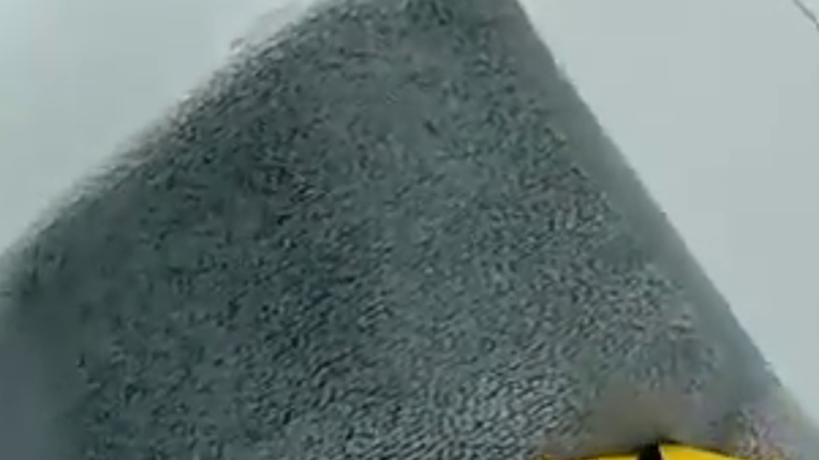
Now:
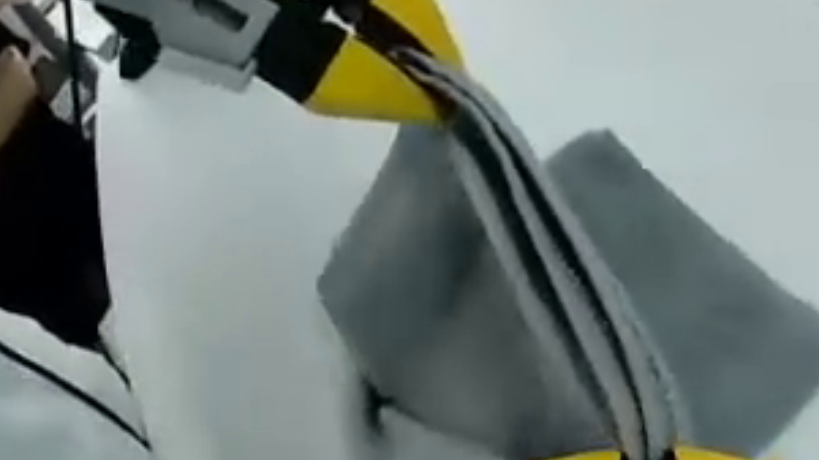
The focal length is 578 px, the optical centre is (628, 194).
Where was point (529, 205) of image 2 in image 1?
moved
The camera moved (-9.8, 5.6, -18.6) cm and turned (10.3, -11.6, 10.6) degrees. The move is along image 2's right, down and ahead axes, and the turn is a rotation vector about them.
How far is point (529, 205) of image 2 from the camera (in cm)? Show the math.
Same point in image 1: it moved, so can't triangulate
Depth by eye ≈ 15.6 cm
